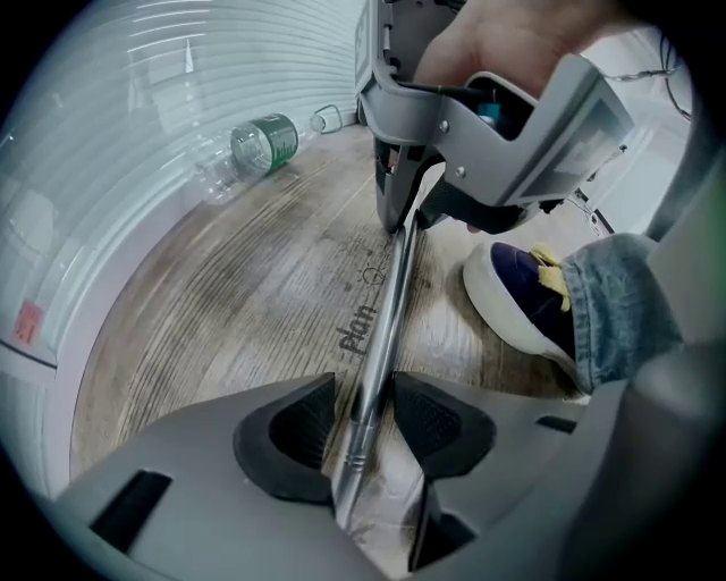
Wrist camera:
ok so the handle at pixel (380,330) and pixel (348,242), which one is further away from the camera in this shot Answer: pixel (348,242)
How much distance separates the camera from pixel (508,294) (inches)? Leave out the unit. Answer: 4.6
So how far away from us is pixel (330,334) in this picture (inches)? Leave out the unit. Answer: 4.9
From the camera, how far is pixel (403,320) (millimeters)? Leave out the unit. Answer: 135
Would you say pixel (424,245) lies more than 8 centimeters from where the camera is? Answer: Yep
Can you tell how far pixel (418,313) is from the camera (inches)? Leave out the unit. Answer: 5.5
